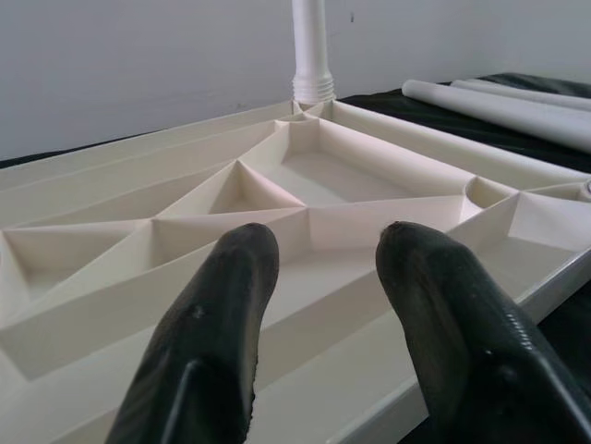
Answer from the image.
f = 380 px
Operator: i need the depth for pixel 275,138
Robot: Approximately 36.5 cm.
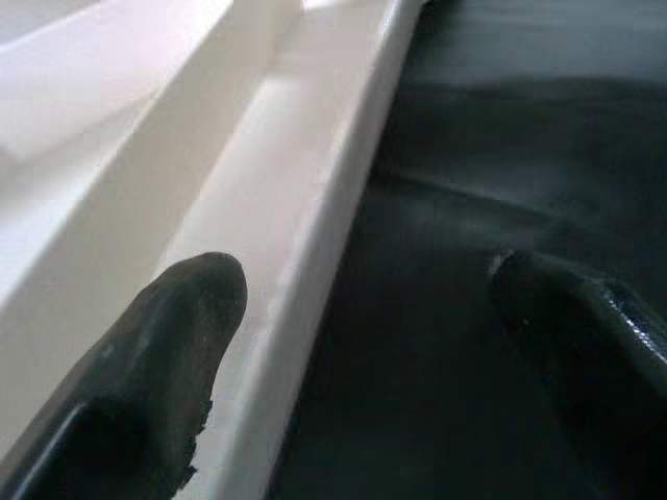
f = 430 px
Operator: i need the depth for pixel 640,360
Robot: Approximately 6.0 cm.
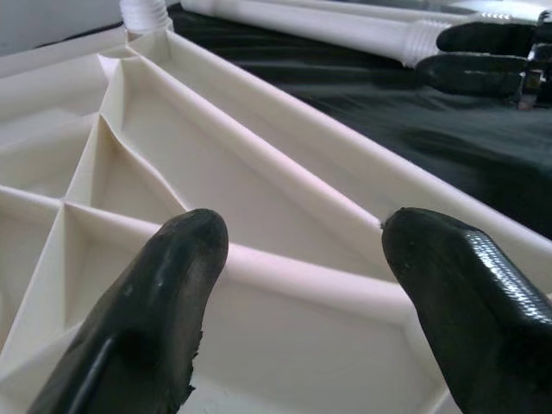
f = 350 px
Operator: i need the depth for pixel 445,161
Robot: Approximately 28.1 cm.
